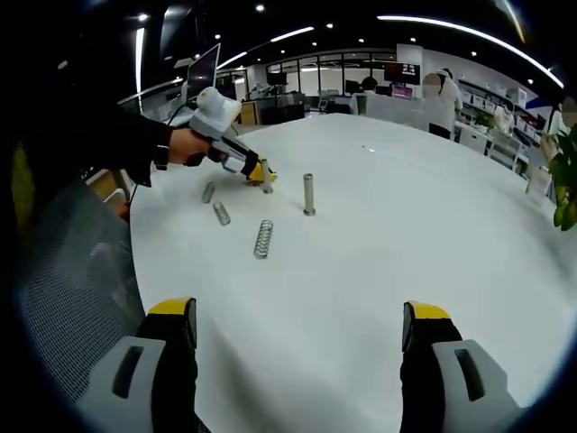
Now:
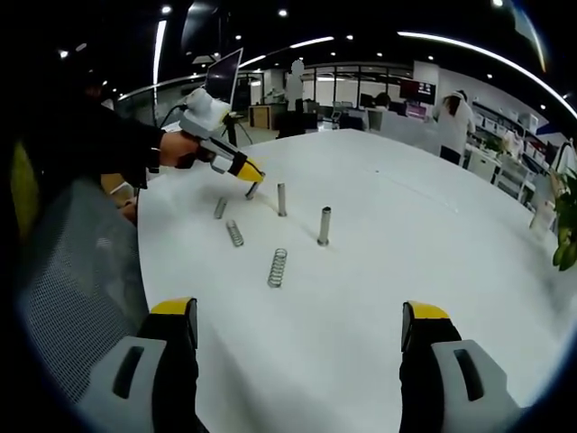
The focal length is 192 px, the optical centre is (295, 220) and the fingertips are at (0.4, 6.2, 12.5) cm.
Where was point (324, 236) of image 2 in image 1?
[310, 206]
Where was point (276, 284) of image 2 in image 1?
[262, 255]
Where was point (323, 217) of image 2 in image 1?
[305, 184]
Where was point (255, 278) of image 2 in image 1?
[242, 252]
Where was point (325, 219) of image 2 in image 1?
[307, 186]
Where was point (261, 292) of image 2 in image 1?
[248, 265]
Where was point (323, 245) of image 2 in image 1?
[309, 215]
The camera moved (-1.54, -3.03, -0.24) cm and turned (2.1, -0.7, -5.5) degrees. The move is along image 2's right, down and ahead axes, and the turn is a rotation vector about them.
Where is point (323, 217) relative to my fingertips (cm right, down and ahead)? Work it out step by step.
Match in image 1: (305, 184)
Lens distortion: small
With the camera's turn undone = (305, 184) rotated by (-2.1, 0.7, 5.5) degrees = (310, 192)
Shift in y = 192 - 217 = -25 px
Pixels from centre = 192 - 220 = -28 px
Depth = (focal length × move down - pixels from centre × move ahead) / shift = (192 × (-3.03) - (-28) × (-0.24)) / (-25) = (-581.76 - 6.72) / (-25) = -588.48 / (-25) = 23.5 cm
Right of the camera = (x - centre x) × depth / focal length = (323 - 295) × 23.5 / 192 = 3.4 cm
Down from the camera = (y - centre y) × depth / focal length = (217 - 220) × 23.5 / 192 = -0.4 cm
Offset = (right, down, depth) - fingertips = (3.4, -0.4, 23.5) - (0.4, 6.2, 12.5) = (3.0, -6.6, 11.0) cm
Is that point where the fingertips would close? no
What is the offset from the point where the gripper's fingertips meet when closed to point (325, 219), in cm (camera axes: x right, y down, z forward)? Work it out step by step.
Match in image 1: (307, 186)
Lens distortion: small
With the camera's turn undone = (307, 186) rotated by (-2.1, 0.7, 5.5) degrees = (312, 195)
Shift in y = 195 - 219 = -24 px
Pixels from centre = 195 - 220 = -25 px
Depth = (focal length × move down - pixels from centre × move ahead) / shift = (192 × (-3.03) - (-25) × (-0.24)) / (-24) = (-581.76 - 6) / (-24) = -587.76 / (-24) = 24.5 cm
Right of the camera = (x - centre x) × depth / focal length = (325 - 295) × 24.5 / 192 = 3.8 cm
Down from the camera = (y - centre y) × depth / focal length = (219 - 220) × 24.5 / 192 = -0.1 cm
Offset = (right, down, depth) - fingertips = (3.8, -0.1, 24.5) - (0.4, 6.2, 12.5) = (3.4, -6.3, 12.0) cm
Is that point where the fingertips would close? no
